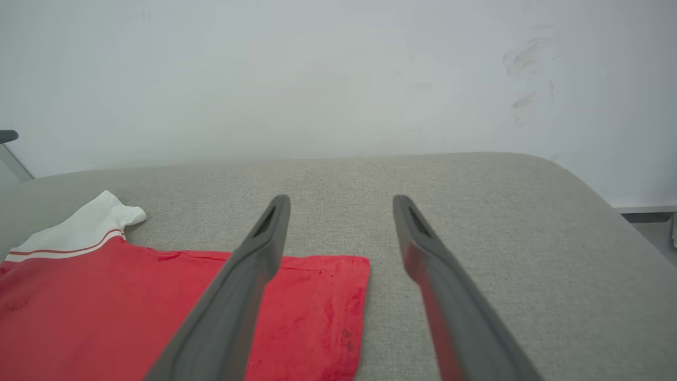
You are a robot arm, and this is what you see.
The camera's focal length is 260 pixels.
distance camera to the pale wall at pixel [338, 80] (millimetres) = 539
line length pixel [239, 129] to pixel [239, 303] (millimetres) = 616
